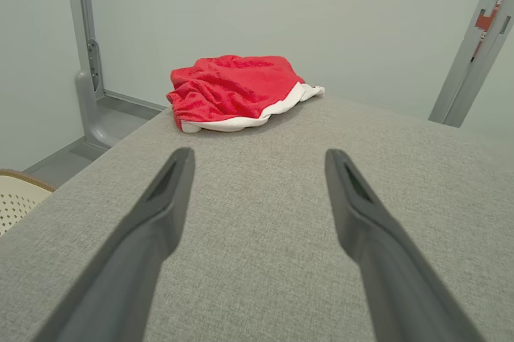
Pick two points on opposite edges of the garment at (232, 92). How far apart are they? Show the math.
Real span ≈ 17.9 cm
Opposite edges: (169, 101), (305, 83)
Span in the image = √((305 - 169)² + (101 - 83)²) = 137 px
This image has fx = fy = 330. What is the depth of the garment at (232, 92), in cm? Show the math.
Depth = focal length · real span / span in the image = 330 · 17.9 / 137 = 43.1 cm
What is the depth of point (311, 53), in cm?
79.0
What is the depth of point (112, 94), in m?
1.07
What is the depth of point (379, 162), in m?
0.35
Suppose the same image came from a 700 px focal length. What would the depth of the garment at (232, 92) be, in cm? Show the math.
Depth = focal length · real span / span in the image = 700 · 17.9 / 137 = 91.5 cm
